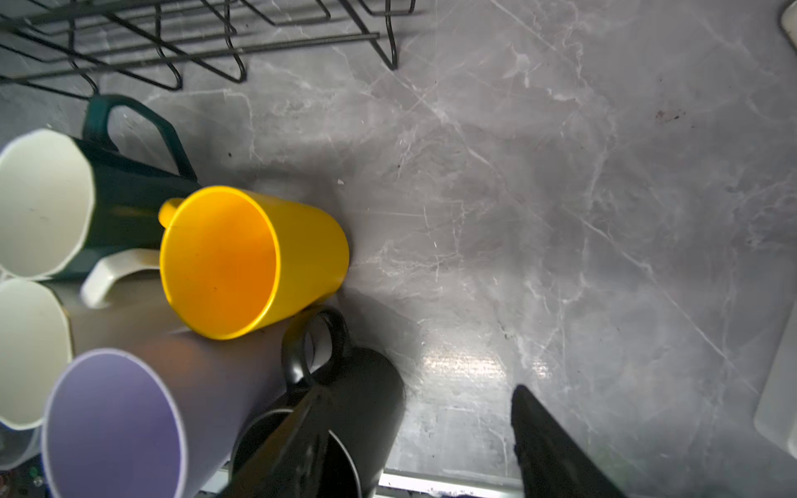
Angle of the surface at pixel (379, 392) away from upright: 2 deg
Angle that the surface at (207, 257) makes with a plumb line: 1 deg
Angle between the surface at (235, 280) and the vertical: 3 deg
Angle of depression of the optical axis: 76 deg
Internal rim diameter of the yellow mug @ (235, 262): 3 in
